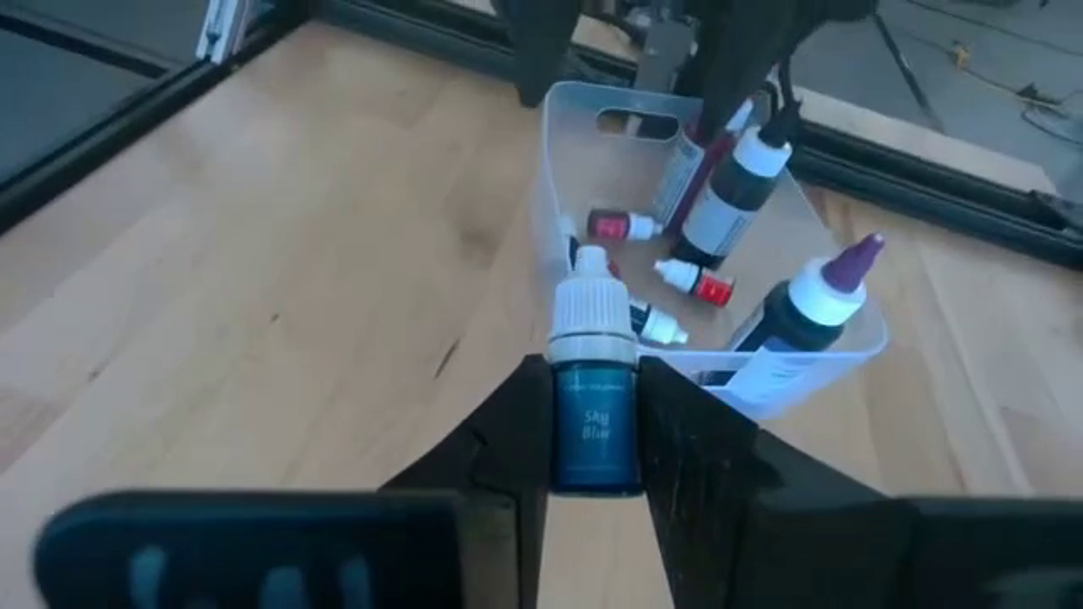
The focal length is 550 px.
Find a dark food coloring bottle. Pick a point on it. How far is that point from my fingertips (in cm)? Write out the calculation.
Where the fingertips would meet: at (594, 399), depth: about 10.9 cm
Dark food coloring bottle: at (593, 339), depth: about 9.9 cm
Ahead = object depth - fingertip depth = 9.9 - 10.9 = -1.0 cm
Right of the fingertips: about -0.1 cm
Down from the fingertips: about -1.2 cm
Straight-line distance = sqrt(ahead^2 + right^2 + down^2) = sqrt((-1.0)^2 + (-0.1)^2 + (-1.2)^2) = 1.6 cm
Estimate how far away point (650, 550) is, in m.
0.24
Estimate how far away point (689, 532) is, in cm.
7.6
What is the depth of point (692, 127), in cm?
33.9
